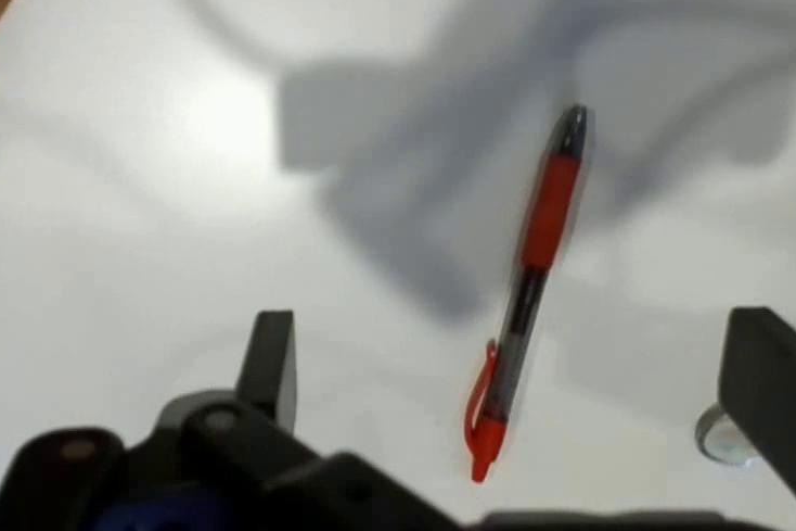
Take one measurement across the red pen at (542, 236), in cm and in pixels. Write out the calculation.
Real size ≈ 15.3 cm
Edges: (471, 474), (582, 105)
Apparent size = √((582 - 471)² + (474 - 105)²) = 385 px
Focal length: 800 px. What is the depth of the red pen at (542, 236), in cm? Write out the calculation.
Depth = focal length × real size / apparent size = 800 × 15.3 / 385 = 31.8 cm
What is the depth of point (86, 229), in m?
0.290
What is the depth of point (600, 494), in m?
0.333
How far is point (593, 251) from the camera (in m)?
0.300
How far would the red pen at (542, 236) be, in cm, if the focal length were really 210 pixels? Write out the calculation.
Depth = focal length × real size / apparent size = 210 × 15.3 / 385 = 8.3 cm
